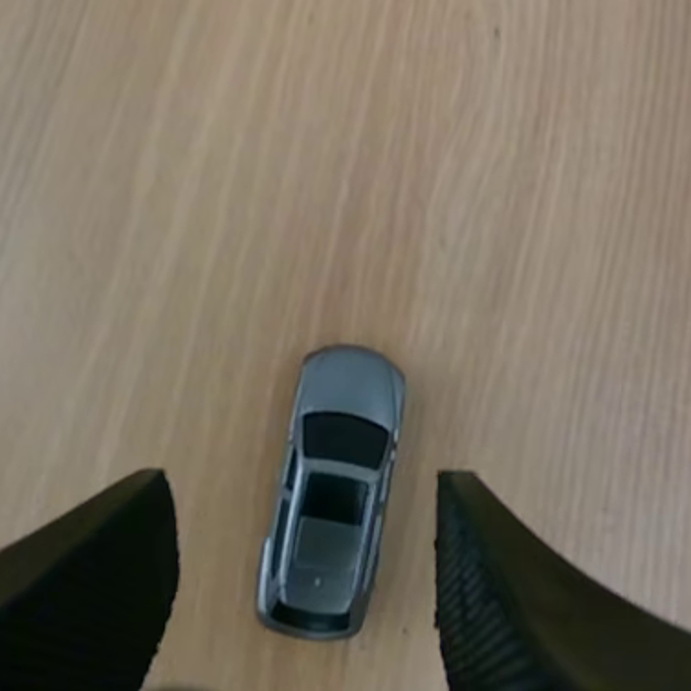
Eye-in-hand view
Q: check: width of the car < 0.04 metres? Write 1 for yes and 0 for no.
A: 1
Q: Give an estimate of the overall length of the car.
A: Around 0.066 metres, longest side.
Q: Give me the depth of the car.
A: 0.154 metres or so.
